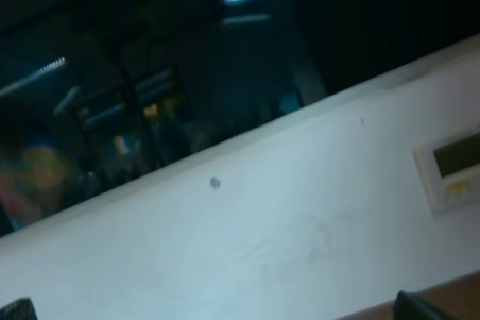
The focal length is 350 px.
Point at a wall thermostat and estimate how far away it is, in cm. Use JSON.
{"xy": [459, 161], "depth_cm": 58.3}
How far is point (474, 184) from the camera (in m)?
0.59
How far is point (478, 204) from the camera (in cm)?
60.2
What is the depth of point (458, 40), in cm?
58.5
